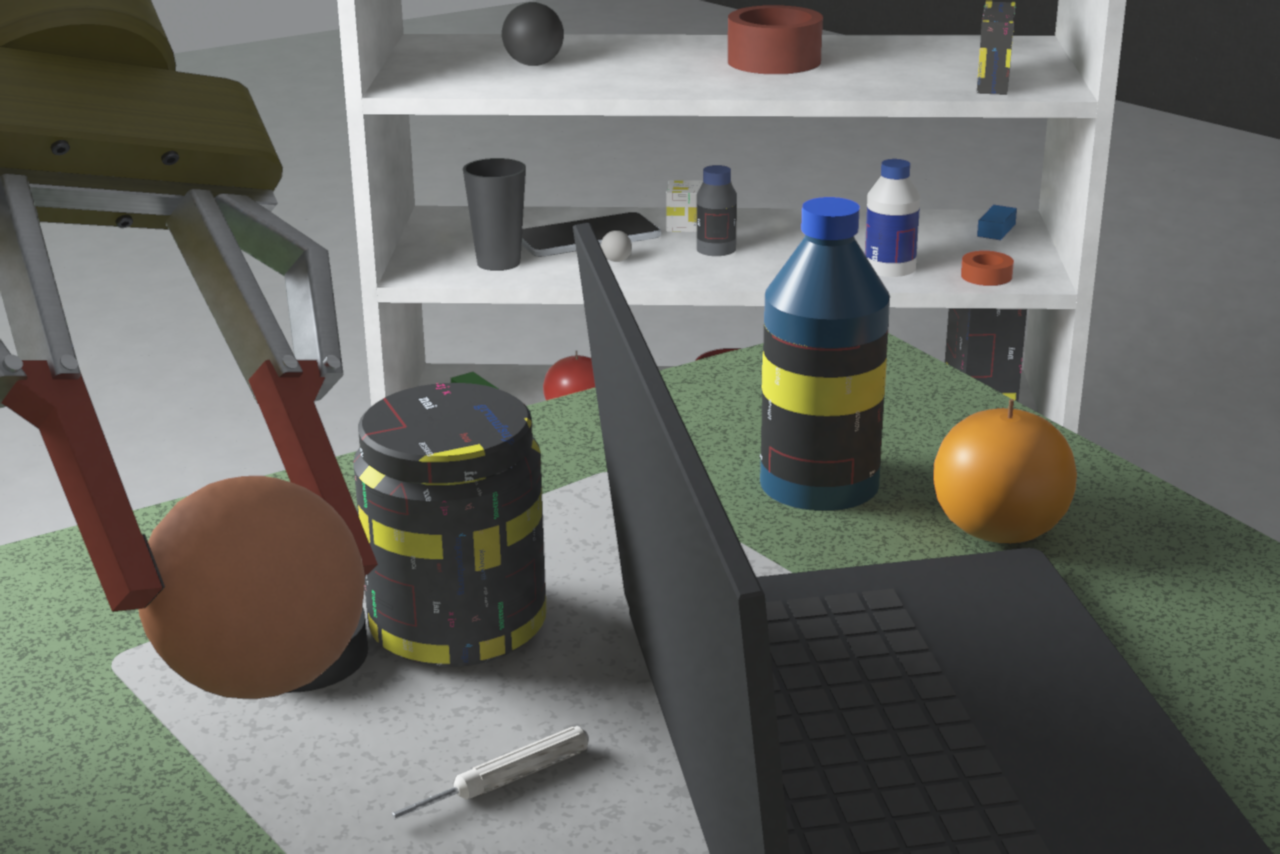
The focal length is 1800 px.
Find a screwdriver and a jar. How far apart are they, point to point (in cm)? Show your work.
Screwdriver: pixel (509, 767), depth ≈ 76.5 cm
Jar: pixel (452, 523), depth ≈ 81.0 cm
Difference in the image plane ≈ 10.6 cm
Depth difference = 81.0 − 76.5 = 4.5 cm
Total distance = √(difference in the image plane² + depth difference²) = √(10.6² + 4.5²) = 11.5 cm
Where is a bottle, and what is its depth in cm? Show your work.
Position in the image: (824, 367)
Opposite edges: (820, 510), (830, 197)
Size in pixels = √((830 − 820)² + (510 − 197)²) = 313 px
True size ≈ 17.1 cm
Distance from the camera = focal length × true size / size in pixels = 1800 × 17.1 / 313 = 98.3 cm
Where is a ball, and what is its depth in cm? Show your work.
Position in the image: (253, 587)
Opposite edges: (239, 698), (268, 477)
Size in pixels = √((268 − 239)² + (698 − 477)²) = 223 px
True size ≈ 5.5 cm
Distance from the camera = focal length × true size / size in pixels = 1800 × 5.5 / 223 = 44.4 cm
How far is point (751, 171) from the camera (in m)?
4.161
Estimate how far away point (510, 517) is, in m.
0.822
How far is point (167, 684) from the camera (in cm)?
84.0
